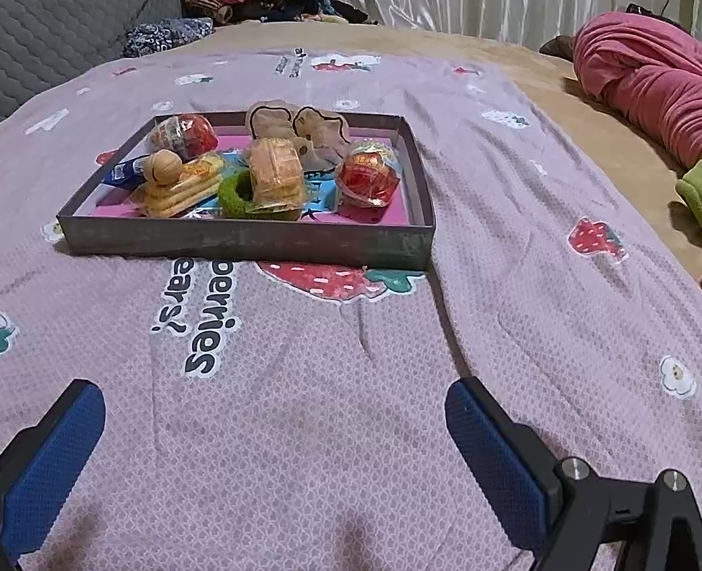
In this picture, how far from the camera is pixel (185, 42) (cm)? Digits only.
110
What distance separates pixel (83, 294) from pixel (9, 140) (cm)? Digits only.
45
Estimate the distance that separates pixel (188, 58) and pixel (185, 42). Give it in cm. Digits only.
43
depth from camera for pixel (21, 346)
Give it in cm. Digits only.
20
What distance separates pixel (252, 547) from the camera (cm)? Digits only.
14
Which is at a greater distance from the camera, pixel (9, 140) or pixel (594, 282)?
pixel (9, 140)
